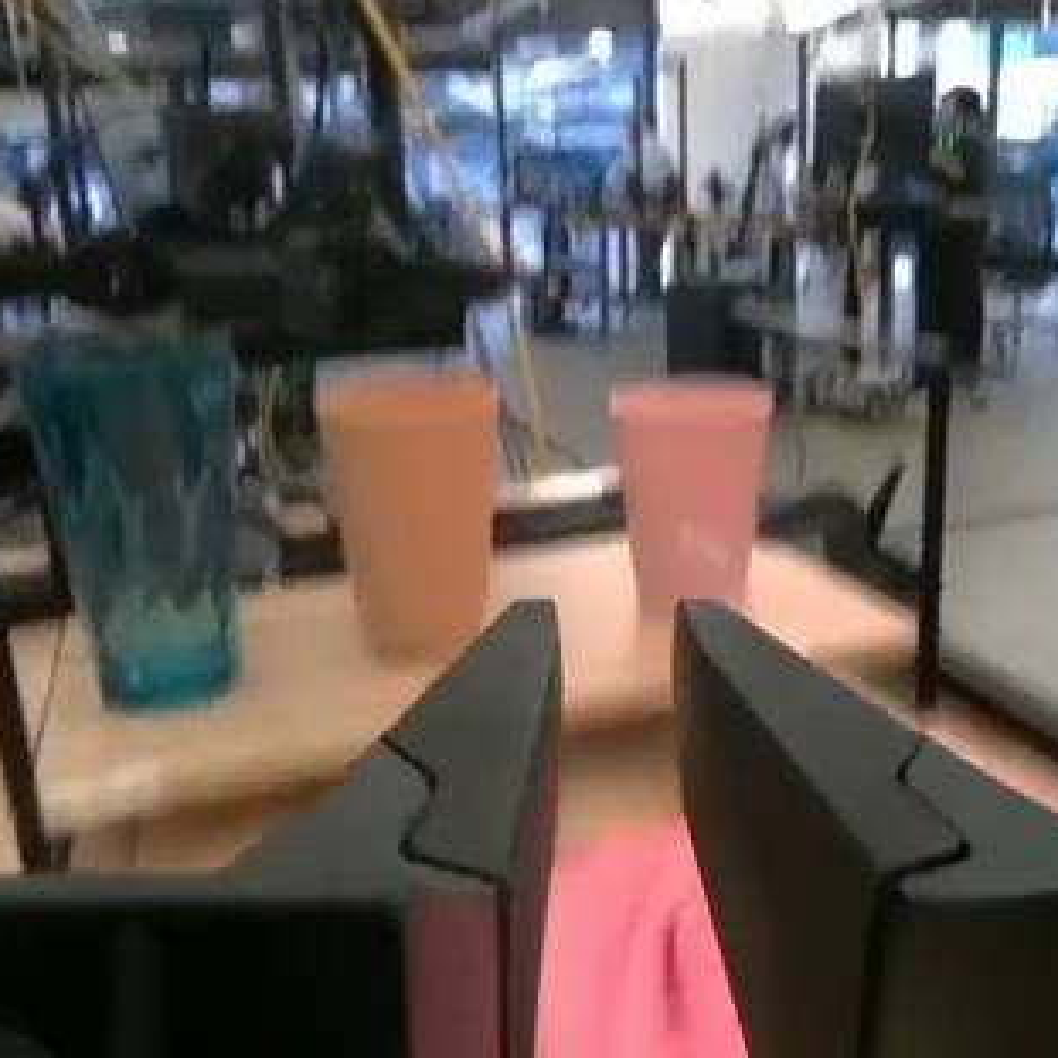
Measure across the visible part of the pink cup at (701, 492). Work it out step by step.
Physical size ≈ 6.8 cm
Edges: (626, 503), (761, 484)
Size in pixels = √((761 − 626)² + (503 − 484)²) = 136 px
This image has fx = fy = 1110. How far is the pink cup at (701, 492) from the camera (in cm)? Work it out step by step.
Depth = focal length × physical size / size in pixels = 1110 × 6.8 / 136 = 55.5 cm
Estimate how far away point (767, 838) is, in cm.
8.1
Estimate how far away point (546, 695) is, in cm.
8.3
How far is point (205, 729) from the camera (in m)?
0.467
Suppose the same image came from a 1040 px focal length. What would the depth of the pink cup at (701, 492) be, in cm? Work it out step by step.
Depth = focal length × physical size / size in pixels = 1040 × 6.8 / 136 = 52.0 cm
